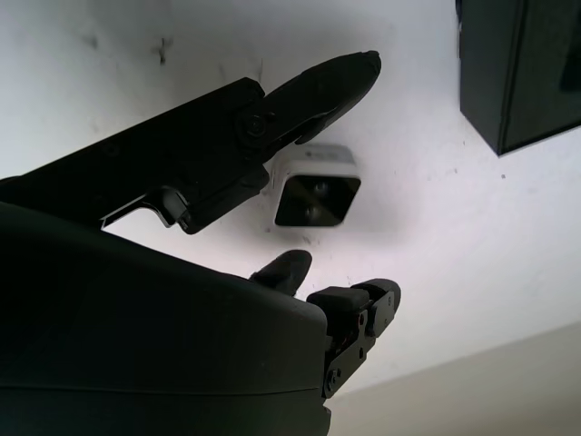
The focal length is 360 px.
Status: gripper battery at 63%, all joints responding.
**Kindly provide the distance between the box near column 517, row 74 and the point at column 29, row 75. No need to be exact.**
roughly 18 cm

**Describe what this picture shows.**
A black robotic hand has its fingers spread around a small white device with a glossy dark face on a marked white surface, with part of a dark box-like object at the upper right.

**Tell me the distance from the camera to the point at column 477, row 173. No need to be exact.**
roughly 22 cm

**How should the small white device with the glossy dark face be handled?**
Grip it gently by its white sides and avoid touching or scratching the glossy dark face.

**Distance of the point at column 499, row 24 from the lens? No need to be exact.**
roughly 12 cm

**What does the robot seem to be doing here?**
Reaching to grasp a small object

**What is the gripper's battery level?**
63%

